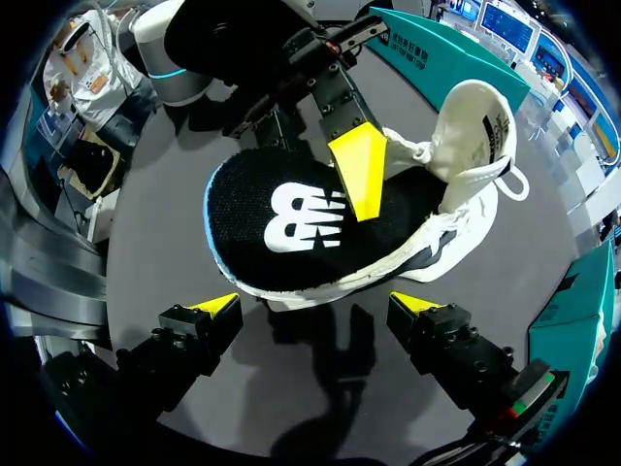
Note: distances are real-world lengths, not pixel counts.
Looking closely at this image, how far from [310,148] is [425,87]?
0.279 metres

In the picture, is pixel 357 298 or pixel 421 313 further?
pixel 357 298

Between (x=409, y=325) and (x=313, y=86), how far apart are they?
0.133 metres

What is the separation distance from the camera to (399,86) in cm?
32.4

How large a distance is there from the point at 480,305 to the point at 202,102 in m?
0.575

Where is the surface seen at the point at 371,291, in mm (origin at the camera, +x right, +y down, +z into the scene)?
(54, 66, 187)

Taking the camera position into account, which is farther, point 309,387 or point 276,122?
point 309,387

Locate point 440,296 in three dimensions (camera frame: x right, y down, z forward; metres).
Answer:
(0.133, 0.078, 0.180)

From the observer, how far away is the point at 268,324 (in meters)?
0.177

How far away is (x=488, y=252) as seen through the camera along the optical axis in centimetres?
19.2

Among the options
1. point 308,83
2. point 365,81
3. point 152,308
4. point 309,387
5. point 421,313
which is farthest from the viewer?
point 365,81

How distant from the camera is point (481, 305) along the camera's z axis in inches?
6.66

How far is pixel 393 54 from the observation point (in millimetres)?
336

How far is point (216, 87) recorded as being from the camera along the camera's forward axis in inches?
13.71

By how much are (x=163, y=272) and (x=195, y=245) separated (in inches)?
2.33

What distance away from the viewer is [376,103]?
297 millimetres

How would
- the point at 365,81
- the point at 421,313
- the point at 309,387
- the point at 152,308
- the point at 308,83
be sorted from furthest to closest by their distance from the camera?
the point at 365,81, the point at 152,308, the point at 309,387, the point at 308,83, the point at 421,313

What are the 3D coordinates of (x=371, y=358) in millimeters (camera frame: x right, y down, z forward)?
(54, 129, 161)

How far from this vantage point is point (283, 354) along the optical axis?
16.5 cm

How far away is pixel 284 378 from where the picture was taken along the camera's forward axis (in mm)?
155

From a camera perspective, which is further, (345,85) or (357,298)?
(357,298)

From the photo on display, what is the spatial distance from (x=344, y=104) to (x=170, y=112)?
0.461m
